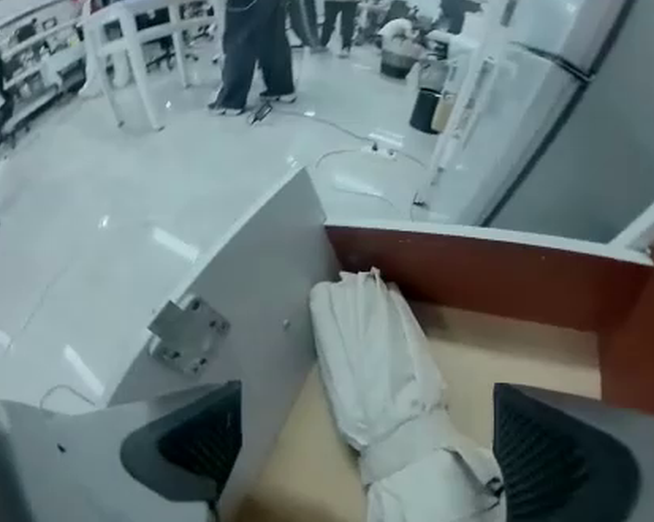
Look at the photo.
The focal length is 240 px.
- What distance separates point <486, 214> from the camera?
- 36.2cm
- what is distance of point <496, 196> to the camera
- 33.1cm
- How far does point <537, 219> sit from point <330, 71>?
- 273.4cm
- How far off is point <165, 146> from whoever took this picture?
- 125.1cm
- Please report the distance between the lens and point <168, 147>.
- 124.2cm
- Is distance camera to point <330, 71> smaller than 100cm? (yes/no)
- no
